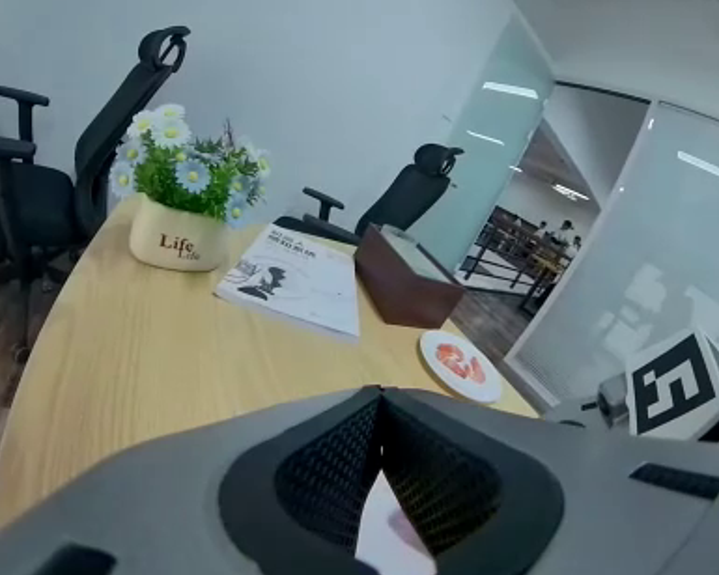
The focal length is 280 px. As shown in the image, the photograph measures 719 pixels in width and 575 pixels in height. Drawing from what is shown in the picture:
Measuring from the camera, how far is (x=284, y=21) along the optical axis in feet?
3.301

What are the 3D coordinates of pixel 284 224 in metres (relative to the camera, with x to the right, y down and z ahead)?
(-0.396, -0.323, 1.439)

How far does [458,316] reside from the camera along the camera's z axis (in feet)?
8.751

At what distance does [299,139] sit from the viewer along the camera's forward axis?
1.403 m

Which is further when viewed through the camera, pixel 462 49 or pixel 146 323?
pixel 462 49

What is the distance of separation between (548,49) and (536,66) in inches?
10.33

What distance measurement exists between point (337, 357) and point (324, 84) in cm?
150.2

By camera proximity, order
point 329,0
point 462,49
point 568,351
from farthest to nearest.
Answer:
point 568,351 > point 462,49 > point 329,0

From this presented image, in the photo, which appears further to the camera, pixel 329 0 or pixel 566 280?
pixel 566 280

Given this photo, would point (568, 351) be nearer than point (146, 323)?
No

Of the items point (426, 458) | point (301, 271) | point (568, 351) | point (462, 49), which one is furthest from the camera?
point (568, 351)

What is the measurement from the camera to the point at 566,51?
1.677 metres

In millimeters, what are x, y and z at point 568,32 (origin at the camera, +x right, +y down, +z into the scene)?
(1973, -2377, 1601)

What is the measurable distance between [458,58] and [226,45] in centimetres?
144.5

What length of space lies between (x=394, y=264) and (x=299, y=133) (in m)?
1.271

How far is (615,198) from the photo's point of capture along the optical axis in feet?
5.034

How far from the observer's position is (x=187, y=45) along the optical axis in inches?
35.86

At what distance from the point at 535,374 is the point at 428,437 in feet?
8.151

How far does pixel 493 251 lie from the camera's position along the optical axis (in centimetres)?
366.9

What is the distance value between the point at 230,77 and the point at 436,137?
1.355 meters

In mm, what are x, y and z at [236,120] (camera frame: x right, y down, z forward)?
(-634, -819, 1212)

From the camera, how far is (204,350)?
10.35 inches

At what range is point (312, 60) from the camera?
117.6cm
